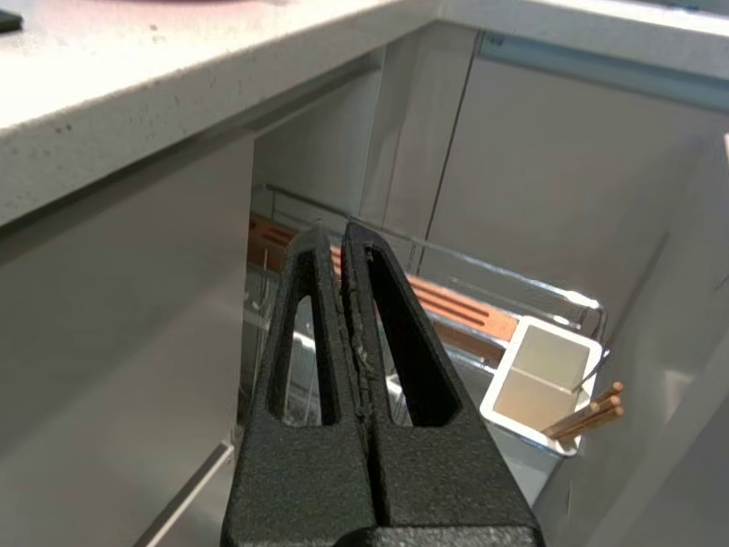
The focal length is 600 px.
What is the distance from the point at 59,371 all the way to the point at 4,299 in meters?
0.071

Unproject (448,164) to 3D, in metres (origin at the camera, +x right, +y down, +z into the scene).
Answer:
(0.100, -0.136, 0.766)

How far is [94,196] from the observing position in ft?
1.010

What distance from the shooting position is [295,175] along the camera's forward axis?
78.8 cm

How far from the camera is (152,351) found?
418mm

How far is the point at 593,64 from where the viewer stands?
658 mm

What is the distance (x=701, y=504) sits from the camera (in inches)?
34.82

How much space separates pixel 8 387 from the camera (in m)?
0.295

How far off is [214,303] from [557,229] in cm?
45.7

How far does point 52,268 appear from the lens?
29.7cm

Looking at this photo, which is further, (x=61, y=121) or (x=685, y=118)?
(x=685, y=118)

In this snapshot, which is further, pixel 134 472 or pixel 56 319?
pixel 134 472

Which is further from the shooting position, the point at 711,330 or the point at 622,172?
the point at 622,172

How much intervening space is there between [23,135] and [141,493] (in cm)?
34.7

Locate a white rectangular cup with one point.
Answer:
[540, 379]

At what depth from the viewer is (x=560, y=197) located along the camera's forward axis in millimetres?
740

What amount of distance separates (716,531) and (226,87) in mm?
912

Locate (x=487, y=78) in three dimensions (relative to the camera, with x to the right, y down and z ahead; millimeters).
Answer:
(135, -221, 700)
